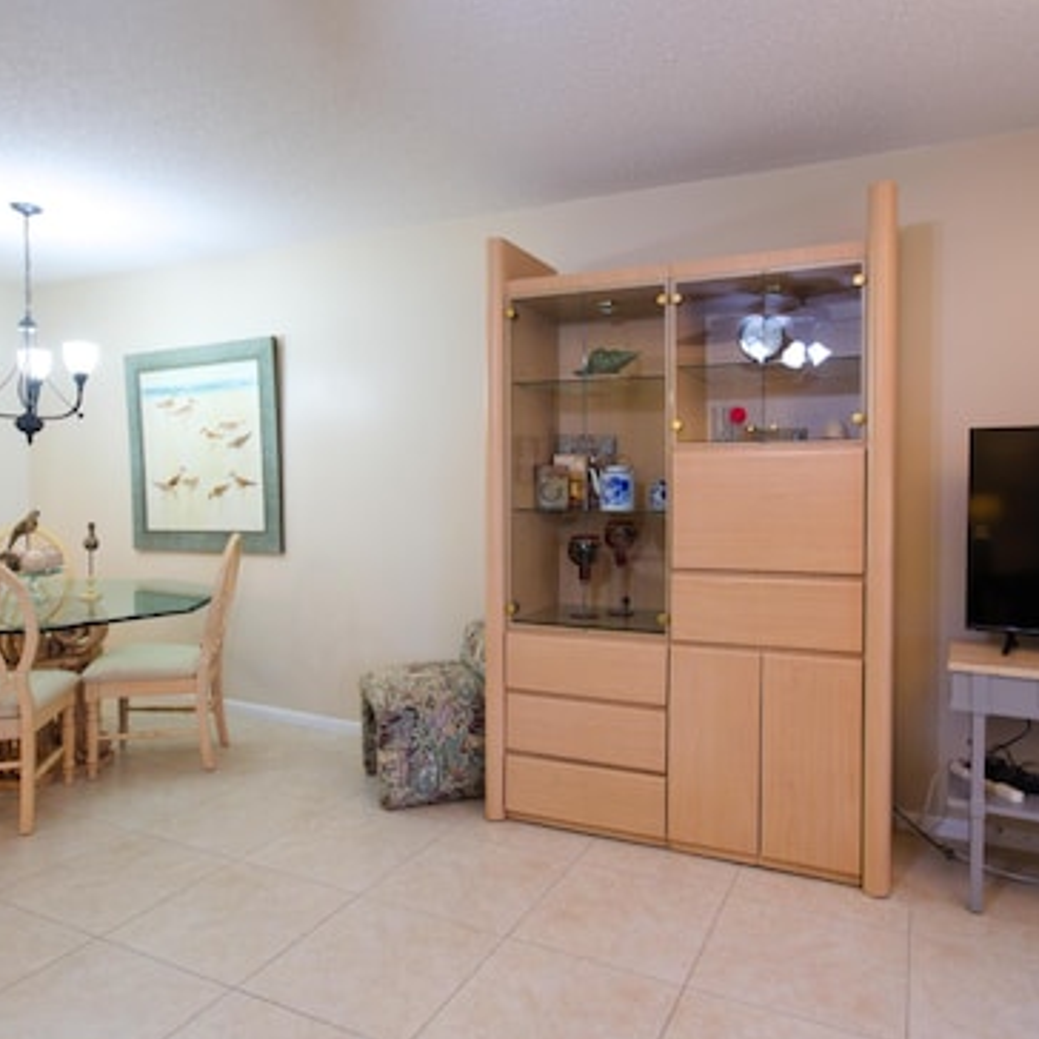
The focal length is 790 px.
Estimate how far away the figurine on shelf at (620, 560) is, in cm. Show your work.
Endpoints: (621, 516), (621, 615)
True span: about 38.2 cm
Apparent span = 615 - 516 = 99 px
Depth = focal length * true span / apparent span = 790 * 38.2 / 99 = 304.8 cm
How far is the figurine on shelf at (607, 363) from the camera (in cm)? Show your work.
Endpoints: (580, 362), (637, 359)
True span: about 21.6 cm
Apparent span = sqrt((637 - 580)^2 + (362 - 359)^2) = 57 px
Depth = focal length * true span / apparent span = 790 * 21.6 / 57 = 299.4 cm
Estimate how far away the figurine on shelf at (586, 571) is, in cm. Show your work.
Endpoints: (584, 532), (584, 619)
True span: about 33.7 cm
Apparent span = 619 - 532 = 87 px
Depth = focal length * true span / apparent span = 790 * 33.7 / 87 = 306.0 cm
